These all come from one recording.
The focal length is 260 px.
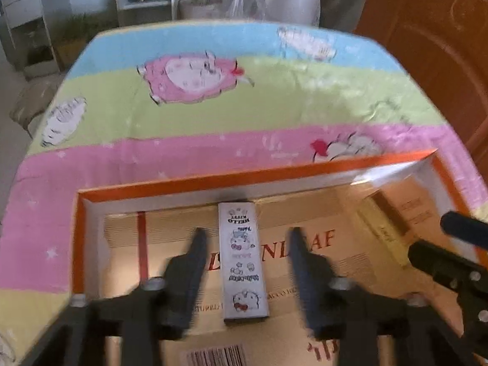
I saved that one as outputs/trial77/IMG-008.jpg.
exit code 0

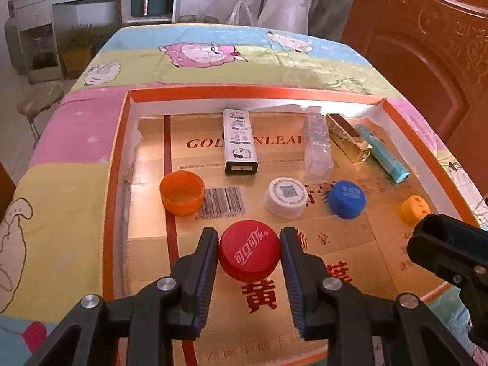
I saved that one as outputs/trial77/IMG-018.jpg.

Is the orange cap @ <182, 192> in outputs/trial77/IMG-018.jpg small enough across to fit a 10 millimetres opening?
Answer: no
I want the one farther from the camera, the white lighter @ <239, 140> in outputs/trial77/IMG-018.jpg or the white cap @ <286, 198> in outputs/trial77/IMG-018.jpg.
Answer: the white lighter
